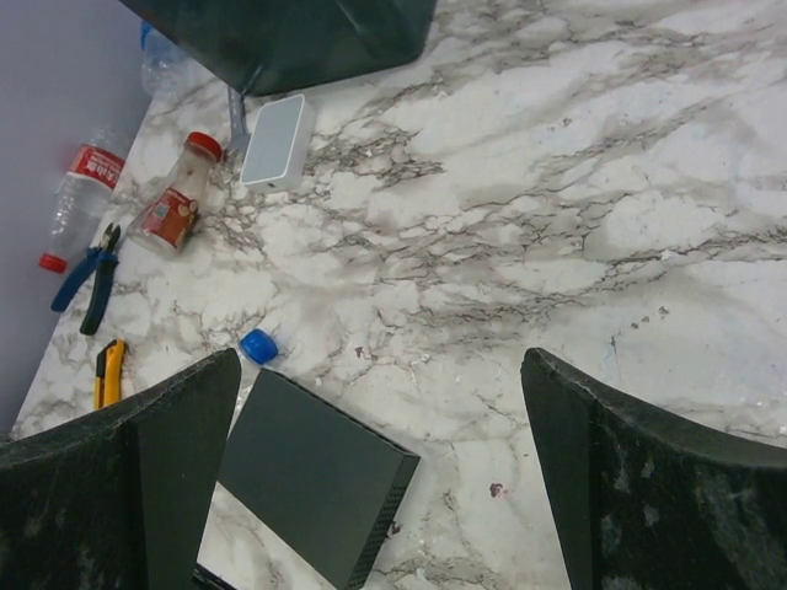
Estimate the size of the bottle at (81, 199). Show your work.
Real size: about 21.6 cm
Endpoints: (46, 270), (113, 136)
Size in the image = sqrt((113 - 46)^2 + (270 - 136)^2) = 150 px
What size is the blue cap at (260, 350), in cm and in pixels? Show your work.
Real size: about 2.9 cm
Endpoints: (248, 334), (268, 361)
Size in the image = sqrt((268 - 248)^2 + (361 - 334)^2) = 34 px
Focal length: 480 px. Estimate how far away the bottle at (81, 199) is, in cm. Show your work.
Distance = focal length * real size / size in the image = 480 * 21.6 / 150 = 69.1 cm
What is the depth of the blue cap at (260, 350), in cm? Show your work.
Distance = focal length * real size / size in the image = 480 * 2.9 / 34 = 40.9 cm
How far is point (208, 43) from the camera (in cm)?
49.9
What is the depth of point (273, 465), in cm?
37.6
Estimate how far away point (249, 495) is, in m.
0.378
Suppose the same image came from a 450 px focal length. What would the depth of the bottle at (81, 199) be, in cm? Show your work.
Distance = focal length * real size / size in the image = 450 * 21.6 / 150 = 64.8 cm
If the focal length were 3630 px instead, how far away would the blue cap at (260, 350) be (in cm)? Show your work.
Distance = focal length * real size / size in the image = 3630 * 2.9 / 34 = 309.6 cm
